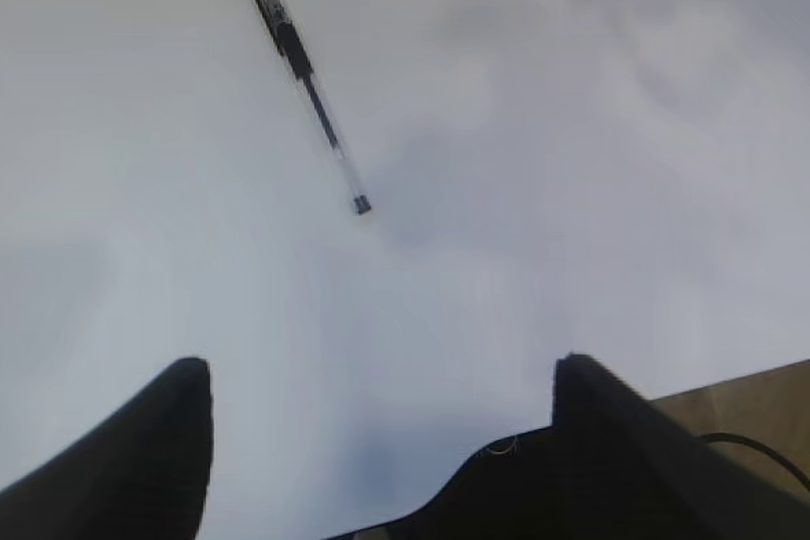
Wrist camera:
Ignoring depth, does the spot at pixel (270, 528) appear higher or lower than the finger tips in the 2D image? lower
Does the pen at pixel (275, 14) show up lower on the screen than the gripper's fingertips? no
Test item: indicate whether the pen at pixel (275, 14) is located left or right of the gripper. left
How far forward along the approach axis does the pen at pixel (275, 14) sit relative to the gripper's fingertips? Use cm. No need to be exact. 29
